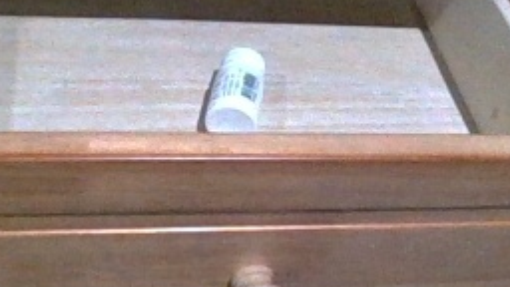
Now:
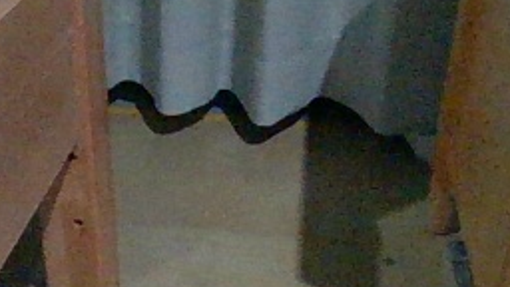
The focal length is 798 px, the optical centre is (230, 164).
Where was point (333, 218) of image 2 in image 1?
hidden
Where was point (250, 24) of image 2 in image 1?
out of view
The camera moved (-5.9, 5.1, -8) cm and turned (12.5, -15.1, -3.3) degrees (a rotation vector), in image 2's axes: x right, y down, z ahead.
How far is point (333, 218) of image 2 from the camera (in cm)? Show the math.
Same point in image 1: hidden, so can't triangulate
Depth by eye ≈ 101.3 cm
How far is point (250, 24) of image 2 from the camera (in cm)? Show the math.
Same point in image 1: out of view, so can't triangulate
Depth by eye ≈ 108.3 cm
